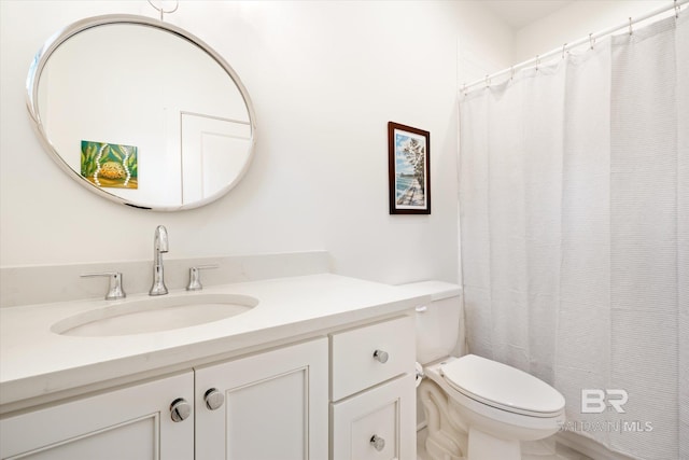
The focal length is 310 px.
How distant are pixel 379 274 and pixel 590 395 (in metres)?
1.11

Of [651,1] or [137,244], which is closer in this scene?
[137,244]

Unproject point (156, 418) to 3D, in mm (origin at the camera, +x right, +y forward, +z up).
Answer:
(-329, 547, -330)

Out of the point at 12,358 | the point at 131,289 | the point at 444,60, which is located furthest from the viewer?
the point at 444,60

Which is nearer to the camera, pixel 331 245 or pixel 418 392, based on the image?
pixel 331 245

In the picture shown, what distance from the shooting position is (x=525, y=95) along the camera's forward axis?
167 centimetres

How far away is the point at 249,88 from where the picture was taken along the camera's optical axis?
1197mm

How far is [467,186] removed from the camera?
77.0 inches

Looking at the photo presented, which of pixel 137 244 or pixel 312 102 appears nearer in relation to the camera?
pixel 137 244

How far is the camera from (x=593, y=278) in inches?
55.8

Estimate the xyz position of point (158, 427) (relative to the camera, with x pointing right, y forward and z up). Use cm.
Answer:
(-33, 55, -35)

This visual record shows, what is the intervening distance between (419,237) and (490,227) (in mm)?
433

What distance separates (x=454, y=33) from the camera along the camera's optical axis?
197 centimetres

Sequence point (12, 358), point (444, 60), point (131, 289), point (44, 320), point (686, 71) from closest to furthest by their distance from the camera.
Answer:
point (12, 358) → point (44, 320) → point (131, 289) → point (686, 71) → point (444, 60)

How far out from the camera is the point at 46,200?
867 millimetres

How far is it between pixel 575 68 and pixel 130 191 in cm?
195

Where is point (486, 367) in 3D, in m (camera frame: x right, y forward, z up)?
(0.68, 1.49, -0.66)

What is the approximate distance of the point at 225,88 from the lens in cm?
113

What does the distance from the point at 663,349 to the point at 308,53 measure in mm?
1898

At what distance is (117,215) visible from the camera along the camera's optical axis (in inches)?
37.8

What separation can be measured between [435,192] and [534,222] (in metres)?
0.54

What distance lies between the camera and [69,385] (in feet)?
1.54

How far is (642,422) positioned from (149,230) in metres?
2.06
